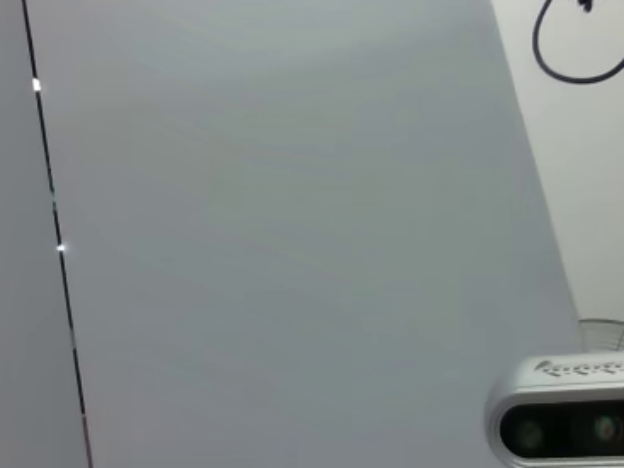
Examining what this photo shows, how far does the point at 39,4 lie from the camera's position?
0.986 metres

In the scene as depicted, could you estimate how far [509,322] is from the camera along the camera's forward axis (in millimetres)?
800

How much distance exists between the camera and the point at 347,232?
2.786 ft

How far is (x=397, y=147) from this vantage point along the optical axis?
852mm

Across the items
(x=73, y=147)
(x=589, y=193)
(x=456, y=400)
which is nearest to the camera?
(x=456, y=400)

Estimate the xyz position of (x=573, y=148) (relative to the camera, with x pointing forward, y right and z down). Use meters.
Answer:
(2.832, 0.695, -0.228)

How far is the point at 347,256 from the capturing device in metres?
0.845

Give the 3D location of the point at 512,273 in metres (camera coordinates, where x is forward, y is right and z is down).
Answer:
(0.806, 0.152, 0.029)

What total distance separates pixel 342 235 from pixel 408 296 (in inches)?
2.93

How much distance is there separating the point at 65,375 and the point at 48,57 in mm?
308

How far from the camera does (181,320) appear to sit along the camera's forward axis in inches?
34.52

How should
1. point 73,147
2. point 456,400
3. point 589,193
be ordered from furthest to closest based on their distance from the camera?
1. point 589,193
2. point 73,147
3. point 456,400

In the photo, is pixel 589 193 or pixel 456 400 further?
pixel 589 193

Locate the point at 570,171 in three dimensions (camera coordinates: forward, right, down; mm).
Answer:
(2831, 685, -169)

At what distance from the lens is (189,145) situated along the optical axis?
2.979ft

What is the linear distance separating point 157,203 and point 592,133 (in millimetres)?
2119

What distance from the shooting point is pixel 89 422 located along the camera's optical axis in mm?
878

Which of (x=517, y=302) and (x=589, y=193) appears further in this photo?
(x=589, y=193)

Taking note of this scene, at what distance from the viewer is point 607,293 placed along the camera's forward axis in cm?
274.7

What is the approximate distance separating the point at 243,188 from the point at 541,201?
24.5cm

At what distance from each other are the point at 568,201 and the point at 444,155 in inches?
81.35

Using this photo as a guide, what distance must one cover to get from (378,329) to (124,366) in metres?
0.222

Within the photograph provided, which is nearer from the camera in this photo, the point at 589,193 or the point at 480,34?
the point at 480,34
